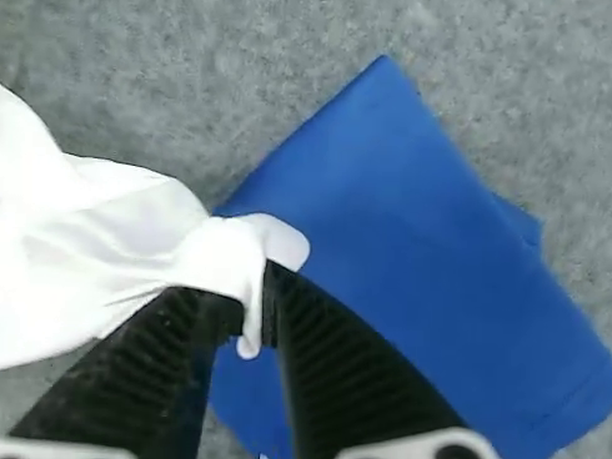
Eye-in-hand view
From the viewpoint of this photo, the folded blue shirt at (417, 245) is 9.5 inches away.
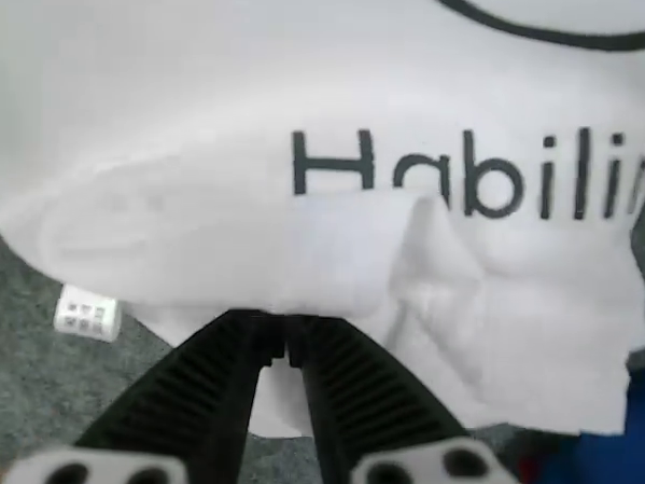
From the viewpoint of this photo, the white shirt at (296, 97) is 4.6 inches away.
